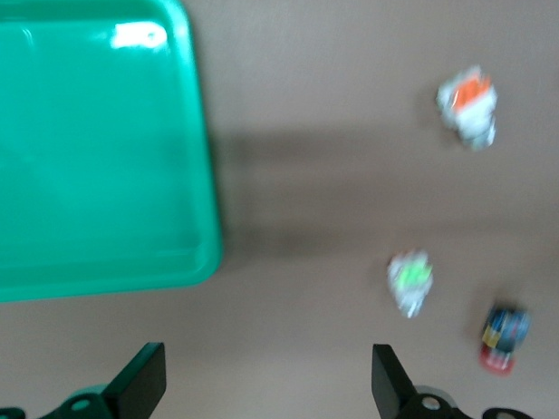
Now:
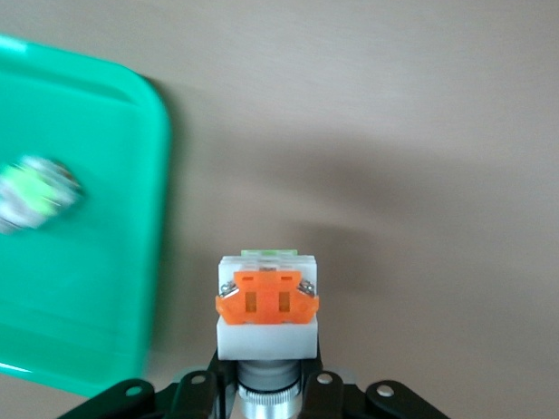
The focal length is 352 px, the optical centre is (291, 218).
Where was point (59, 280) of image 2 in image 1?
[121, 203]
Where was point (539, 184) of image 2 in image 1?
out of view
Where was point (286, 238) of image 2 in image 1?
[300, 95]
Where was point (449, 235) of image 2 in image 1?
[420, 51]
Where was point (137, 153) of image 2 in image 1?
[159, 60]
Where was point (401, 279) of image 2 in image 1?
[395, 101]
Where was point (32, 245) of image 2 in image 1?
[88, 179]
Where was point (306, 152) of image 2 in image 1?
[296, 16]
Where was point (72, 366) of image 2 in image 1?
[156, 271]
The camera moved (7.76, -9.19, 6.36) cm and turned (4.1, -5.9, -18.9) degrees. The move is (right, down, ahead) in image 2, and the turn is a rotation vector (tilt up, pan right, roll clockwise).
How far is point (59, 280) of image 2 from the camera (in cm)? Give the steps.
Match in image 1: (121, 203)
Lens distortion: small
With the camera's turn undone = (121, 203) rotated by (-4.1, 5.9, 18.9) degrees = (173, 182)
Parallax in x = 173 - 59 = 114 px
Pixels from centre = 173 - 291 = -118 px
Depth = (focal length * move right - pixels from centre * move ahead) / parallax = (352 * 7.76 - (-118) * 6.36) / 114 = (2731.52 - (-750.48)) / 114 = 3482 / 114 = 30.5 cm
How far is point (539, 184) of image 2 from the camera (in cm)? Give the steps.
Match in image 1: out of view, so can't triangulate
Estimated depth: about 23.4 cm
